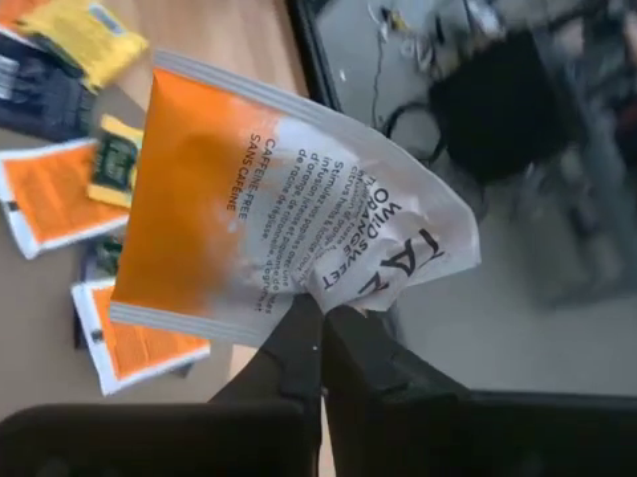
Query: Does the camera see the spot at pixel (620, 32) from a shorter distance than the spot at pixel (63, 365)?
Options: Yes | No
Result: No
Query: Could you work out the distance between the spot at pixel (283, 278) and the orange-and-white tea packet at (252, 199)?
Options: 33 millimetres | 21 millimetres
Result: 21 millimetres
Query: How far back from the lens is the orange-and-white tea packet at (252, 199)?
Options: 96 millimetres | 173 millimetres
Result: 96 millimetres
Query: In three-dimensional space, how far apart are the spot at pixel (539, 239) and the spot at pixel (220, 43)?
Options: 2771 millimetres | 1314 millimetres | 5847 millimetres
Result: 2771 millimetres
